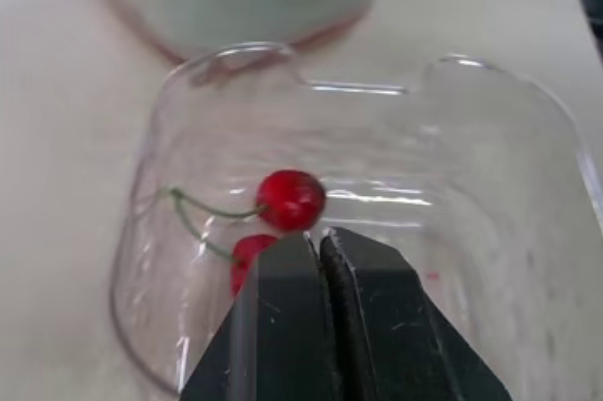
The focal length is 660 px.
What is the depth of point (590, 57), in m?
0.382
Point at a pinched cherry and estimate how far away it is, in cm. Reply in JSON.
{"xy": [292, 198], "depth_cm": 26.9}
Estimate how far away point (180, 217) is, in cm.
28.0
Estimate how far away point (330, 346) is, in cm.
6.7
